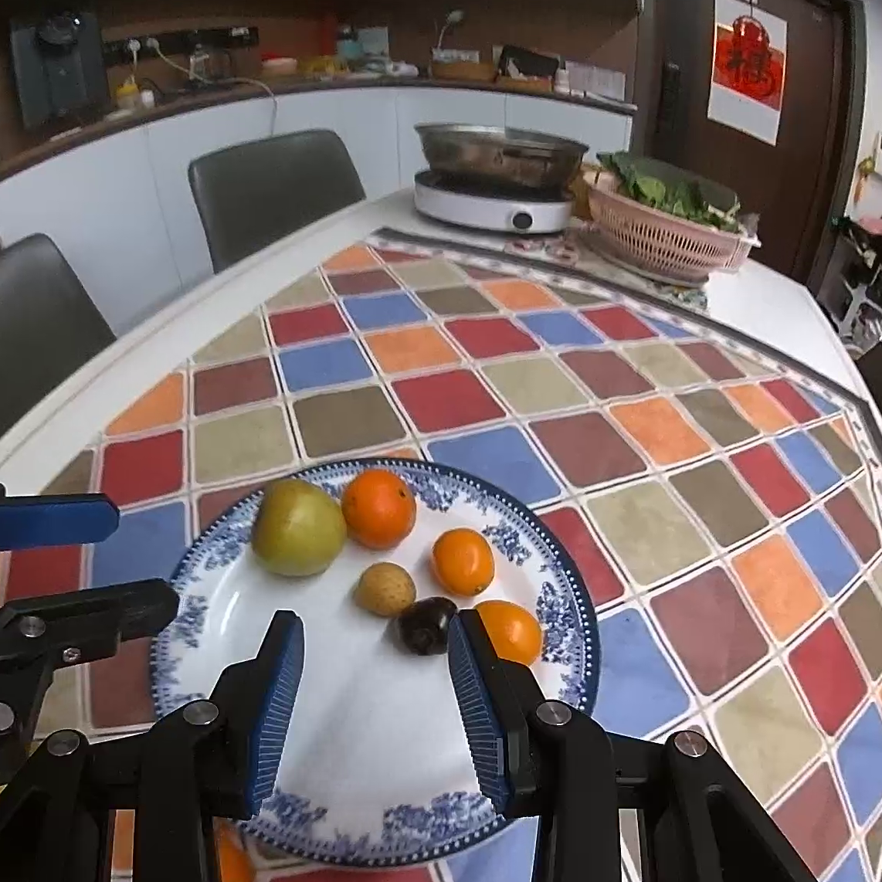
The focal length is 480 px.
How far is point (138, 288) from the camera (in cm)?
89.6
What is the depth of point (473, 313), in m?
0.428
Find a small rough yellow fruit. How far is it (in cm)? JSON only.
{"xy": [388, 589], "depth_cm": 21.7}
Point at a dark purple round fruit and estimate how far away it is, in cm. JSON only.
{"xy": [426, 620], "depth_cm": 20.4}
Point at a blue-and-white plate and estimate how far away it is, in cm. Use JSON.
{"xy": [374, 774], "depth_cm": 17.9}
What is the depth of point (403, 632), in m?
0.208
